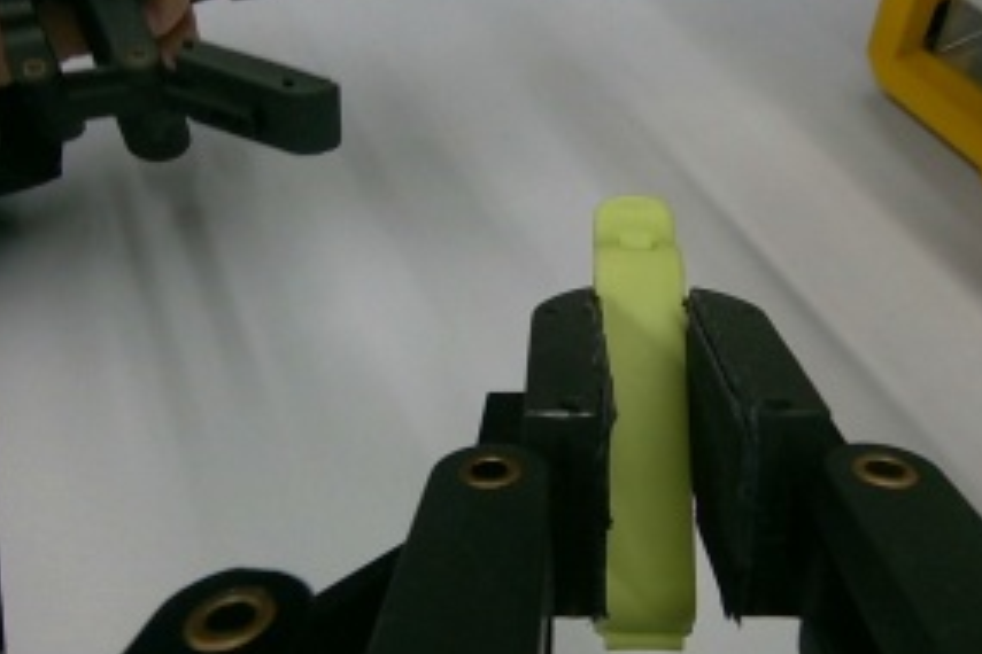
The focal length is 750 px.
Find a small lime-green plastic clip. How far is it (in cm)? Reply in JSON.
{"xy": [646, 624], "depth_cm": 7.7}
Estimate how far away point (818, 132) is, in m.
0.32
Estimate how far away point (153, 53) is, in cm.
18.5
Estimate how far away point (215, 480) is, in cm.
24.5
